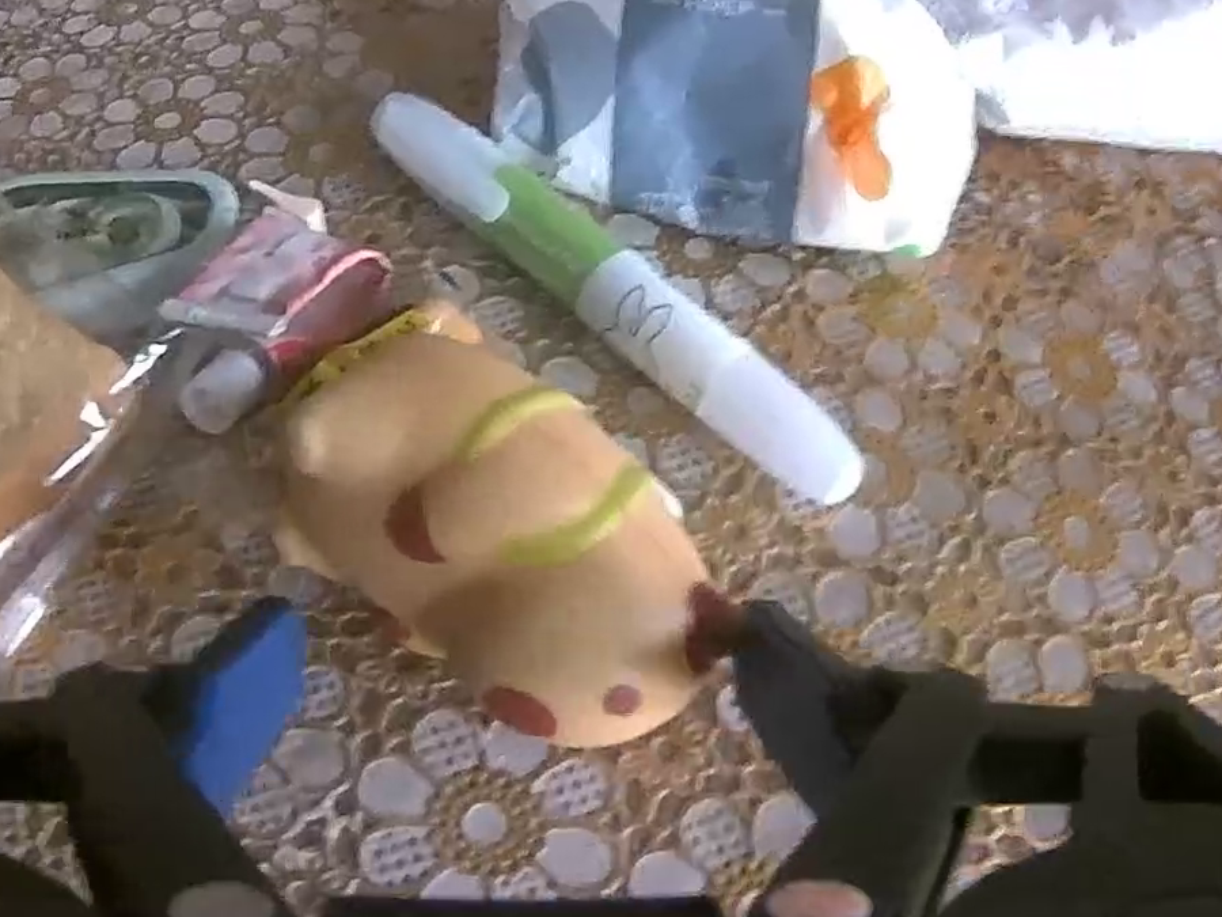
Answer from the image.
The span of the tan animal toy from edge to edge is 4.5 centimeters.
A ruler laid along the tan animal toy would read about 7.4 centimeters.
